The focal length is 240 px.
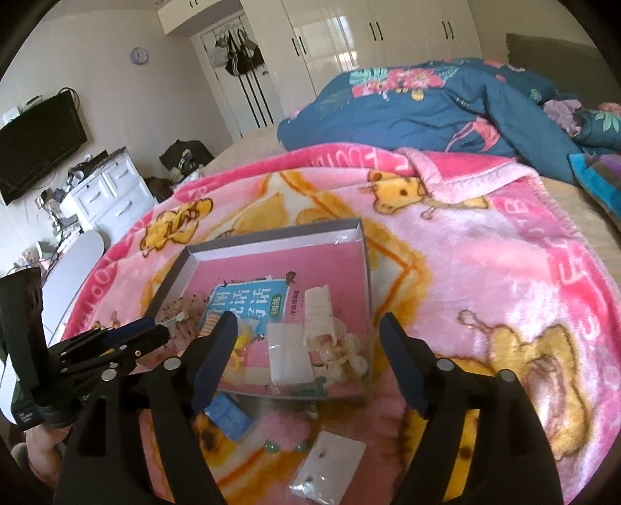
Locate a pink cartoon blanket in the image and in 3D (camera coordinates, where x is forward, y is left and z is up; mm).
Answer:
(485, 272), at (219, -204, -20)

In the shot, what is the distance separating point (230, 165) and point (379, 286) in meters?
0.874

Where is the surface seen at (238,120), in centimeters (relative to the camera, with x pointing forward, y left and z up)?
(290.7, 100.6, 192.6)

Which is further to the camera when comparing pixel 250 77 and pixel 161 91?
pixel 250 77

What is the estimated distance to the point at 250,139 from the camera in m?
1.249

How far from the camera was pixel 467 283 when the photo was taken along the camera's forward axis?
22.1cm

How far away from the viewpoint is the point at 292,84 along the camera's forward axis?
2.044m

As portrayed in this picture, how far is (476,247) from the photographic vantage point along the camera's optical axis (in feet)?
0.791

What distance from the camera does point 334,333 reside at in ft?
0.624

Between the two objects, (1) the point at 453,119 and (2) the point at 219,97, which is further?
(2) the point at 219,97

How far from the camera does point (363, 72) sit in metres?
0.480

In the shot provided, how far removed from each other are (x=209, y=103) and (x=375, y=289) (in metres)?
3.373

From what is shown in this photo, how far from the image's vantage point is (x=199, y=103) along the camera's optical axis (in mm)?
2325

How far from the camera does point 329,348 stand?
0.655ft

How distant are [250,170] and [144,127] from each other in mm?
1921

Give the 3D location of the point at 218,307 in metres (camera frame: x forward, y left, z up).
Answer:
(0.305, 0.123, -0.072)

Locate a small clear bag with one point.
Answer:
(330,462)

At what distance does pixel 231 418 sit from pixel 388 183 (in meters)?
0.402

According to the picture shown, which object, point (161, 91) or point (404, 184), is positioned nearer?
point (404, 184)
